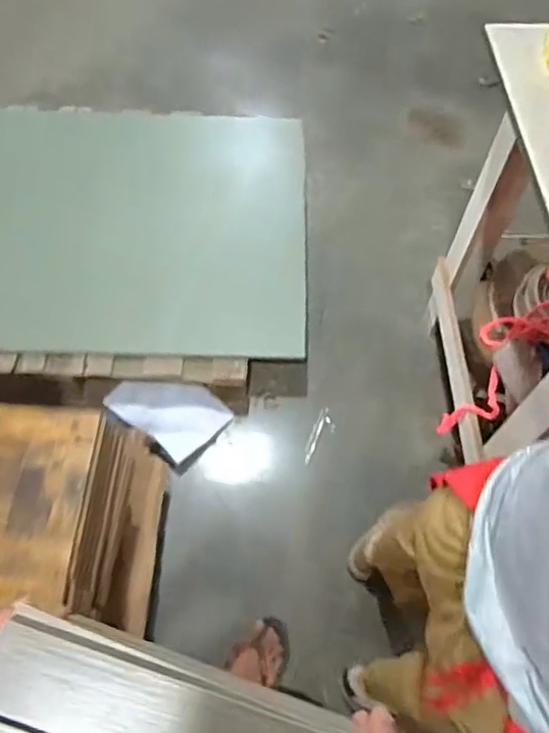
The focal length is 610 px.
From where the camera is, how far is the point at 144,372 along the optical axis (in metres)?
1.59

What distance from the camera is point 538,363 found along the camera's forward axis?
1239mm

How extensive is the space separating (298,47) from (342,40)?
178 millimetres

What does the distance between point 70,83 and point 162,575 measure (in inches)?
74.60

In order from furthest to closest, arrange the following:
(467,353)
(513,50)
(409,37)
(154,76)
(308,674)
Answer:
(154,76)
(409,37)
(467,353)
(308,674)
(513,50)

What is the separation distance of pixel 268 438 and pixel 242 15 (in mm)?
1786

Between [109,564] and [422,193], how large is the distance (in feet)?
5.04

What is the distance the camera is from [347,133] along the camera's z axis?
7.083 ft

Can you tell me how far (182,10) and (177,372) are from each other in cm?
161.5

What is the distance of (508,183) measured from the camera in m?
1.26

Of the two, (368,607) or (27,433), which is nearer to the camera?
(27,433)

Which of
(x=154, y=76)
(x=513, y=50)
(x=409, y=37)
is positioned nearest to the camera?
(x=513, y=50)

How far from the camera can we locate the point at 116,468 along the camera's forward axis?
1.15 m

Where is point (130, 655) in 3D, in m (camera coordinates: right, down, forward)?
(-0.089, 0.178, 0.379)

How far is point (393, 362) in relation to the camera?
1777 millimetres

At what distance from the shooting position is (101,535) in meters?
1.07

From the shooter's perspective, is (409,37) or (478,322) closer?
(478,322)

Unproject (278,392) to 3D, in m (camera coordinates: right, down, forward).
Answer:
(0.010, 0.072, 1.677)

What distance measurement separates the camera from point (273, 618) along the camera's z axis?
54.93 inches

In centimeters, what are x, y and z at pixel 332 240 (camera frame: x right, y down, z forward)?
(17.4, -38.0, 181.7)

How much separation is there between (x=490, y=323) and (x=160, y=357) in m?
0.83

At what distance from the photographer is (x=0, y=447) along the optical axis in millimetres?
1054

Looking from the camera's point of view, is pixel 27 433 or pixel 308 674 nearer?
pixel 27 433
